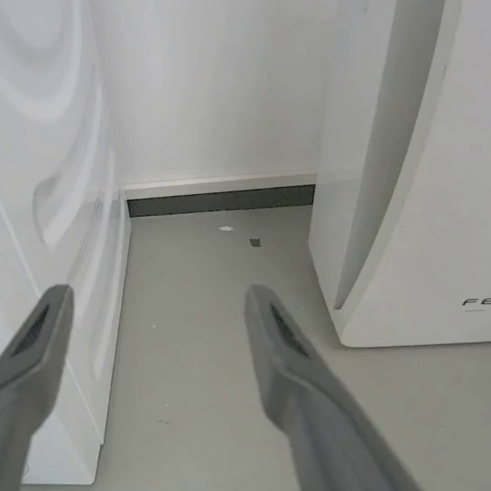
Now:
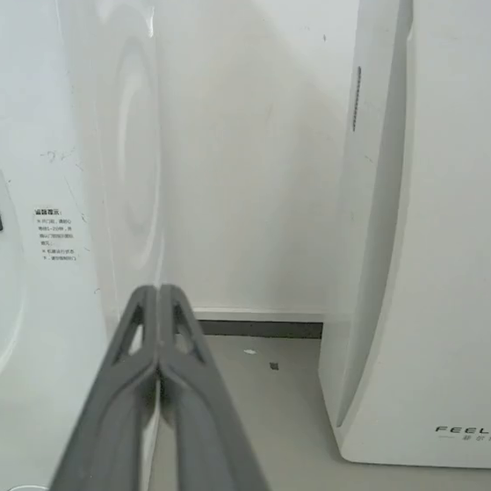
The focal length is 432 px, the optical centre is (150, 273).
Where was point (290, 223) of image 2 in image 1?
[268, 50]
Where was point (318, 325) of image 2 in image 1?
[308, 188]
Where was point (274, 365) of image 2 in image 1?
[255, 242]
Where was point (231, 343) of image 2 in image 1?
[204, 221]
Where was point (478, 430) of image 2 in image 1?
out of view
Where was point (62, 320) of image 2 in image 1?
out of view
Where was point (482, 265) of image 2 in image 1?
out of view
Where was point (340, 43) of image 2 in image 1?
out of view
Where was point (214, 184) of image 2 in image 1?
out of view
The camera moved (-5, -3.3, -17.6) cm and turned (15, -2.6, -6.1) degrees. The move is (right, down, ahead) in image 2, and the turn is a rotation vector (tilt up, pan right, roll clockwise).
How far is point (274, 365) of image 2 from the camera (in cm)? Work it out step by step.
Match in image 1: (255, 242)
Lens distortion: small
With the camera's turn undone = (255, 242) rotated by (-15, 2.6, 6.1) degrees = (275, 369)
Shift in y = 369 - 365 = 4 px, too small to triangulate
Depth ≈ 90.1 cm
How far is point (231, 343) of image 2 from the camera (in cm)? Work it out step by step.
Match in image 1: (204, 221)
Lens distortion: small
With the camera's turn undone = (204, 221) rotated by (-15, 2.6, 6.1) degrees = (224, 342)
Shift in x = 224 - 231 = -7 px, too small to triangulate
Depth ≈ 98.1 cm
